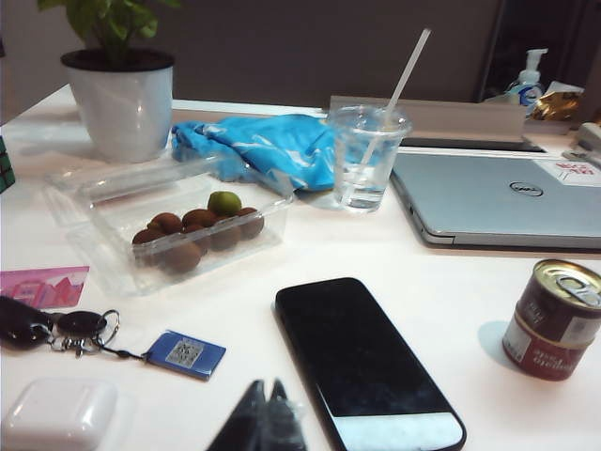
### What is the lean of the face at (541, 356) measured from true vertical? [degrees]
2

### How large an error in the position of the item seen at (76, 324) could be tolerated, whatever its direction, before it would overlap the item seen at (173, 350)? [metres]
0.041

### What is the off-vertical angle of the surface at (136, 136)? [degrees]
7

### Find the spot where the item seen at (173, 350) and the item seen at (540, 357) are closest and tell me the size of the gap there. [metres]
0.210

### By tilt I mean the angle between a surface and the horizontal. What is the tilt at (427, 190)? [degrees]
0

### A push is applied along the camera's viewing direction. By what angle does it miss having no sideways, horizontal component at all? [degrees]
59

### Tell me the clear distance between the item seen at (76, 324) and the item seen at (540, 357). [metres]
0.299

